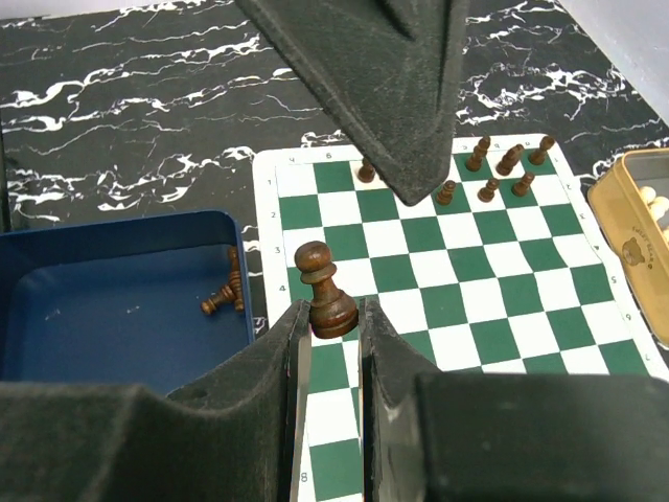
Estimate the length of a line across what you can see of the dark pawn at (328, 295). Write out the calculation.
Real size: about 2.8 cm
Endpoints: (315, 241), (338, 336)
Apparent size = sqrt((338 - 315)^2 + (336 - 241)^2) = 98 px
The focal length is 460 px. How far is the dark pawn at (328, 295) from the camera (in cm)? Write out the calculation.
Depth = focal length * real size / apparent size = 460 * 2.8 / 98 = 13.1 cm
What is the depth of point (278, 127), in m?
0.47
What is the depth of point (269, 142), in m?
0.46
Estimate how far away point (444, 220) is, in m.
0.44
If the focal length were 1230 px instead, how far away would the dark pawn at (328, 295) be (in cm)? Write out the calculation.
Depth = focal length * real size / apparent size = 1230 * 2.8 / 98 = 35.1 cm
